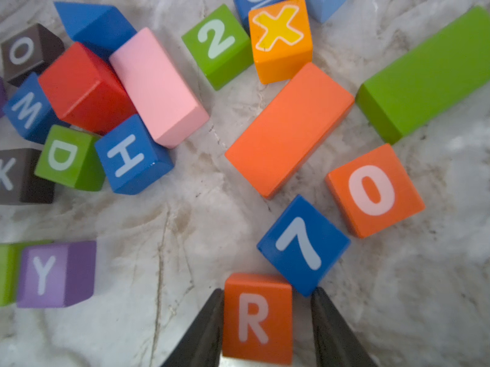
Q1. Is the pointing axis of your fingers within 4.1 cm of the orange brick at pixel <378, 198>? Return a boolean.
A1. False

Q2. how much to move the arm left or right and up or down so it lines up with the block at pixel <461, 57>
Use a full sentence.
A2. To center the block at pixel <461, 57> on the tool axis, the gripper moves 8.2 cm right and 9.3 cm up.

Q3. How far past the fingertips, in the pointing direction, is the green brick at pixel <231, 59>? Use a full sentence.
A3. Along the gripper's pointing direction, the green brick at pixel <231, 59> lies ahead of the fingertips by 6.0 cm.

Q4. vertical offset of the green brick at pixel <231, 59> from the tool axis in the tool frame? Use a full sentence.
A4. For the arm to point straight at the green brick at pixel <231, 59>, its up/down shift in gripper coordinates is 9.4 cm up.

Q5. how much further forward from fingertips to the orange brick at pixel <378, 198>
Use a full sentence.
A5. Only counting the approach direction, the orange brick at pixel <378, 198> is forward of the fingertip plane by 1.1 cm.

